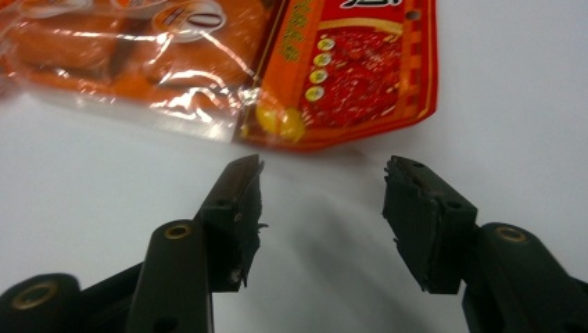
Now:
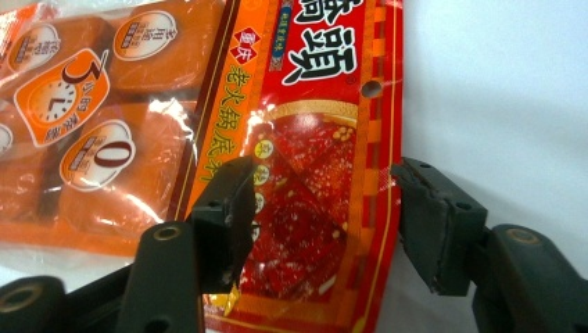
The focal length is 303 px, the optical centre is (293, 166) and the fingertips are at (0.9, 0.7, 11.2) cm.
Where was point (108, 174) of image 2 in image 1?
[201, 31]
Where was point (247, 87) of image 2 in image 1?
[313, 4]
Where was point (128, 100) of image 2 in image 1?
out of view
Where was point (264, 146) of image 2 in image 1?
[326, 42]
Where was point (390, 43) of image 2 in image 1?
out of view
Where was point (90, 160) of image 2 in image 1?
[182, 21]
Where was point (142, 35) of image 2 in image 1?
out of view
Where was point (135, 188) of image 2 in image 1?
[225, 43]
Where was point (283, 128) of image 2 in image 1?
[342, 33]
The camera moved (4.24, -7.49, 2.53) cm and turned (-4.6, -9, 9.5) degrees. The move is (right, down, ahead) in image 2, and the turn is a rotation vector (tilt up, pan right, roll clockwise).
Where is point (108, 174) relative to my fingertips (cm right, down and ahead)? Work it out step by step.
Match in image 1: (201, 31)
Lens distortion: small
With the camera's turn undone = (201, 31) rotated by (4.6, 9, -9.5) degrees = (226, 20)
Parallax in y = 20 - 174 = -154 px
Pixels from centre = 20 - 166 = -146 px
Depth = (focal length × move down - pixels from centre × move ahead) / parallax = (303 × (-7.49) - (-146) × 2.53) / (-154) = (-2269.47 - (-369.38)) / (-154) = -1900.09 / (-154) = 12.3 cm
Right of the camera = (x - centre x) × depth / focal length = (108 - 293) × 12.3 / 303 = -7.5 cm
Down from the camera = (y - centre y) × depth / focal length = (174 - 166) × 12.3 / 303 = 0.3 cm
From the fingertips = (right, down, depth) - fingertips = (-7.5, 0.3, 12.3) - (0.9, 0.7, 11.2) = (-8.4, -0.4, 1.1) cm
Between the fingers? no
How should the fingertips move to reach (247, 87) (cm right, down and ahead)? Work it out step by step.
Match in image 1: (313, 4)
Lens distortion: small
With the camera's turn undone = (313, 4) rotated by (4.6, 9, -9.5) degrees = (332, -37)
Parallax in y = -37 - 87 = -124 px
Pixels from centre = -37 - 166 = -203 px
Depth = (focal length × move down - pixels from centre × move ahead) / parallax = (303 × (-7.49) - (-203) × 2.53) / (-124) = (-2269.47 - (-513.59)) / (-124) = -1755.88 / (-124) = 14.2 cm
Right of the camera = (x - centre x) × depth / focal length = (247 - 293) × 14.2 / 303 = -2.2 cm
Down from the camera = (y - centre y) × depth / focal length = (87 - 166) × 14.2 / 303 = -3.7 cm
From the fingertips = (right, down, depth) - fingertips = (-2.2, -3.7, 14.2) - (0.9, 0.7, 11.2) = (-3.1, -4.4, 3.0) cm
Between the fingers? no
